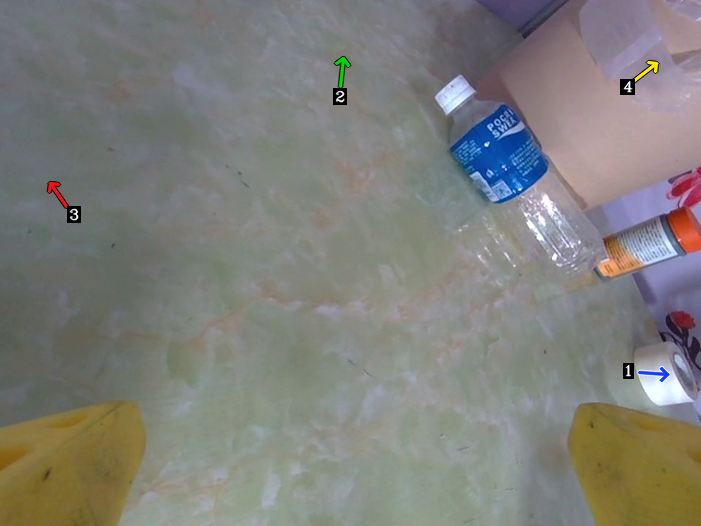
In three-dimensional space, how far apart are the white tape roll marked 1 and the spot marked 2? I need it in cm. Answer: 47 cm
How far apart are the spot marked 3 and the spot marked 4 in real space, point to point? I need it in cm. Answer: 39 cm
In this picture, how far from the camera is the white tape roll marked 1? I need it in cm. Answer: 46 cm
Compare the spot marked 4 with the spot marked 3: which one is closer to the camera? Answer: the spot marked 3
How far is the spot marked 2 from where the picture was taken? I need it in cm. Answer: 35 cm
